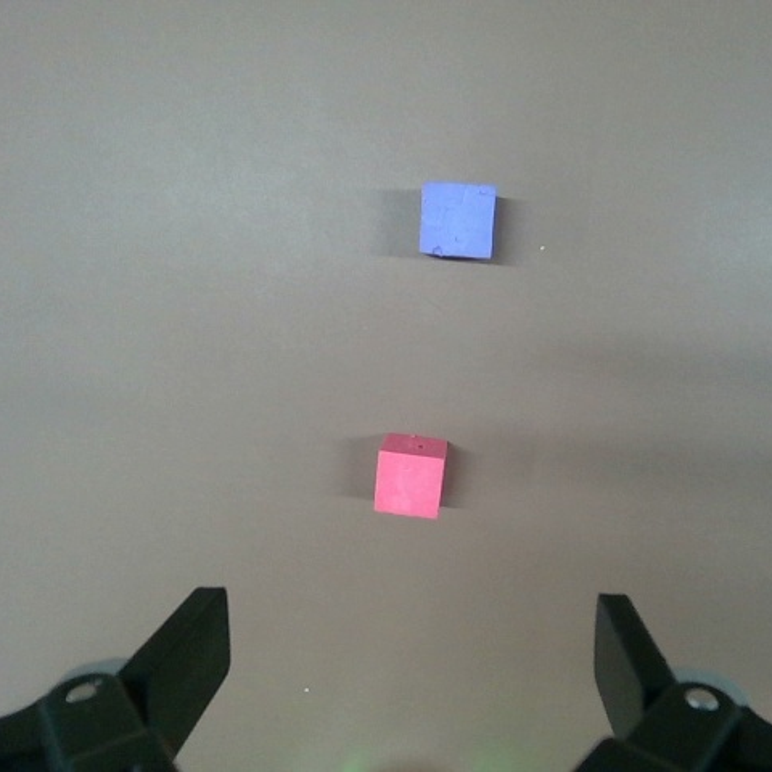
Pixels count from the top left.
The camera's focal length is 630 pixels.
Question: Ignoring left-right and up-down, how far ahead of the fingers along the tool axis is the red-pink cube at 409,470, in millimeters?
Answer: Roughly 402 mm.

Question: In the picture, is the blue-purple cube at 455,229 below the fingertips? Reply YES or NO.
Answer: NO.

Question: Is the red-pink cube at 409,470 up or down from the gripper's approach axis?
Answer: Down.

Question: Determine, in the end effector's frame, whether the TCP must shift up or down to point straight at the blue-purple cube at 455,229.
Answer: Up.

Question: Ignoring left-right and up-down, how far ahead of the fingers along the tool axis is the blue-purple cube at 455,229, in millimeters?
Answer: Roughly 375 mm.

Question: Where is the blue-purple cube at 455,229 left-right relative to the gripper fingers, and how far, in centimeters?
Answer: 1.3 cm right.

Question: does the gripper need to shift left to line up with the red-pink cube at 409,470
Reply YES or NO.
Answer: YES.

